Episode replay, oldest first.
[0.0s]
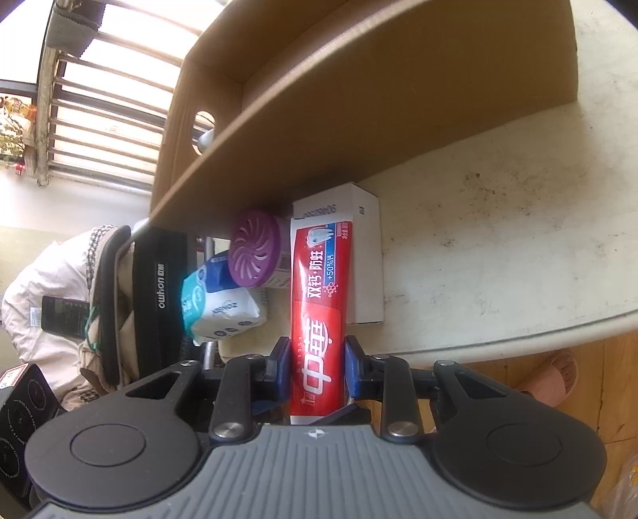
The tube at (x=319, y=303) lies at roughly thirteen centimetres from the camera.
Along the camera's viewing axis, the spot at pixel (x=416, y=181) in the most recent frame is twenty centimetres out.
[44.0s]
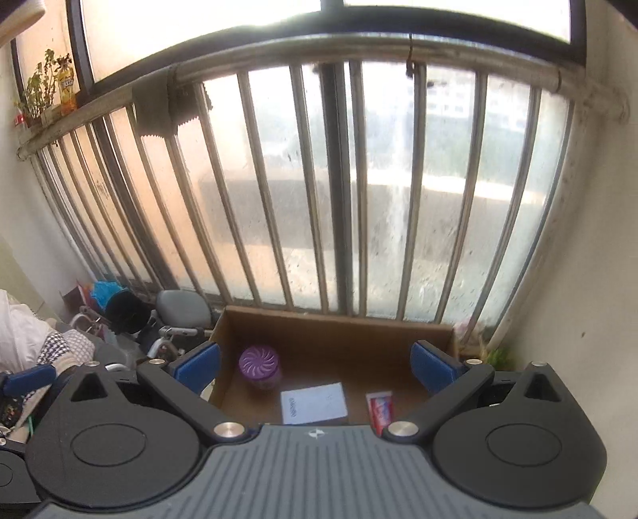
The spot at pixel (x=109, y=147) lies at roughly seventy centimetres from the camera.
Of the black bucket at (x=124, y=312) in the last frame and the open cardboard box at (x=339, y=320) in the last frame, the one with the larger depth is the black bucket.
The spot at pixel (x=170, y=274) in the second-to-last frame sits fifty-four centimetres from the camera.
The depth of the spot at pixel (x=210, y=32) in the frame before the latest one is twenty-eight centimetres.
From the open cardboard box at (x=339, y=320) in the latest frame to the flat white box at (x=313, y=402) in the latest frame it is thirteen centimetres.
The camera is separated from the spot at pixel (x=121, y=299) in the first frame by forty-six centimetres.
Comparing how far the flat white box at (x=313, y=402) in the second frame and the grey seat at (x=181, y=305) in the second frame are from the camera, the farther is the grey seat.
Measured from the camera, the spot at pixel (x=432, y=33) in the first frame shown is nine centimetres away.
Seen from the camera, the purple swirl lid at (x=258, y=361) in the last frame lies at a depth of forty-six centimetres.
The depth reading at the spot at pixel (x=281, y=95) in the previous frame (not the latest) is thirteen centimetres.
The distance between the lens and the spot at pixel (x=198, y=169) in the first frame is nineteen centimetres.
